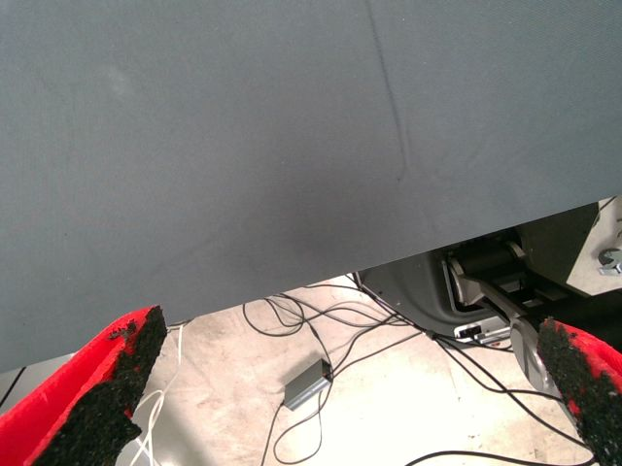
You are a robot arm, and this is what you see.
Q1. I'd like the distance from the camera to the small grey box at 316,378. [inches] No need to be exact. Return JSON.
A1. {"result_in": 63}

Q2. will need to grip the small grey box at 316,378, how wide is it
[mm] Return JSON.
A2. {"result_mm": 108}

